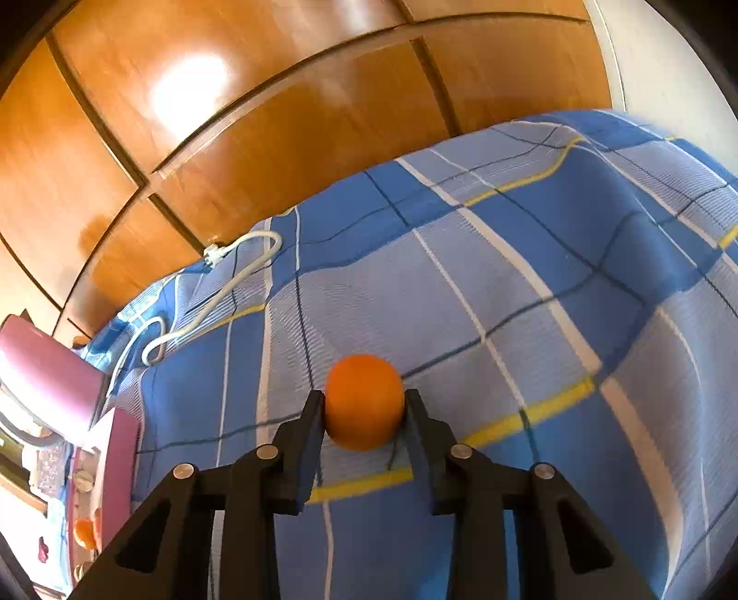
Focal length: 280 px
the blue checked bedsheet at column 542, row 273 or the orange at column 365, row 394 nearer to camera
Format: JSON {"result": "orange"}
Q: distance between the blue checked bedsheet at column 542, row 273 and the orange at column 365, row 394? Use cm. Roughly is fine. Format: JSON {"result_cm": 11}
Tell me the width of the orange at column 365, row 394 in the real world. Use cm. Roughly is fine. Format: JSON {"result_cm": 3}
